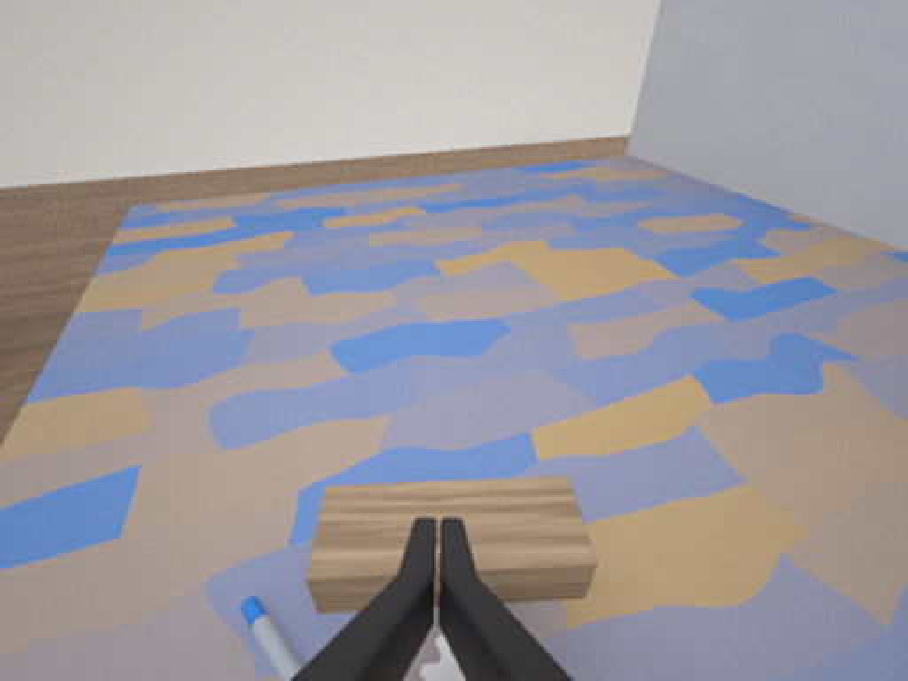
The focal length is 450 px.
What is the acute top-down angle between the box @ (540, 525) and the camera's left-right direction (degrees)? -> ~3°.
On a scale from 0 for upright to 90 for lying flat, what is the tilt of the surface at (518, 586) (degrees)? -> ~0°.
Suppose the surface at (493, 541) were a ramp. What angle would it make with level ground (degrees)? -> ~0°.
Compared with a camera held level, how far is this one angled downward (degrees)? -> ~36°.
